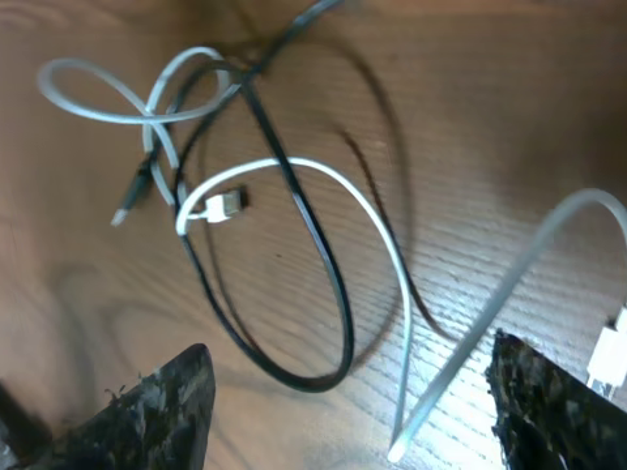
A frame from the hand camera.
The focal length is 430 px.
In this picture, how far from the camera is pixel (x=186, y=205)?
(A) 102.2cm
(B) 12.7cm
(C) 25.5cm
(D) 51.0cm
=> C
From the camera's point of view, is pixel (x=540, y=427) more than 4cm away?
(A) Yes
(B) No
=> A
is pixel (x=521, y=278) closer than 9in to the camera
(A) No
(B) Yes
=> B
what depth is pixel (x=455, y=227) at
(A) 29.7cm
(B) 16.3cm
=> B
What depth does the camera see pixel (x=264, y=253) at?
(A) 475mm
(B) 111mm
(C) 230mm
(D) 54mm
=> C
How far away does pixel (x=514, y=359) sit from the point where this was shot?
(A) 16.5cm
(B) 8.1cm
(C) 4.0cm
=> B
